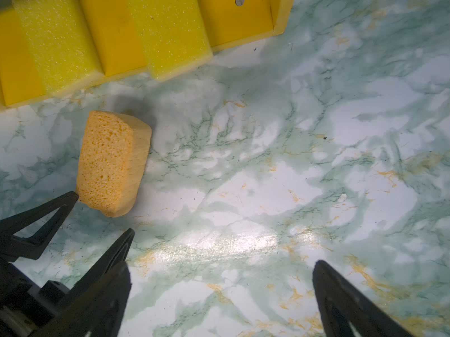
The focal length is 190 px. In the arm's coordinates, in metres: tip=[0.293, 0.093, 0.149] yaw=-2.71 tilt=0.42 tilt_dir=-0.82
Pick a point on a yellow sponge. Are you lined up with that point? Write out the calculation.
Yellow sponge: at (54, 29)
Where the gripper would land: (231, 201)
Offset right in the picture ~ -0.201 m
Offset up in the picture ~ 0.184 m
Picture right, in the arm's axes = (cos(yaw), sin(yaw)) = (cos(-2.71), sin(-2.71)) = (-0.908, -0.418)
Picture up, in the arm's axes = (-sin(yaw), cos(yaw)) = (0.418, -0.908)
Move = offset right * picture right + offset up * picture up = -0.201 * (-0.908, -0.418) + 0.184 * (0.418, -0.908) = (0.259, -0.083) m
Goal = tip + move = (0.293, 0.093) + (0.259, -0.083) = (0.552, 0.010) m
Distance to move = sqrt(0.259**2 + (-0.083)**2) = 0.272 m
Lined up (within 0.02 m)? 0.272 >= 0.02, so no
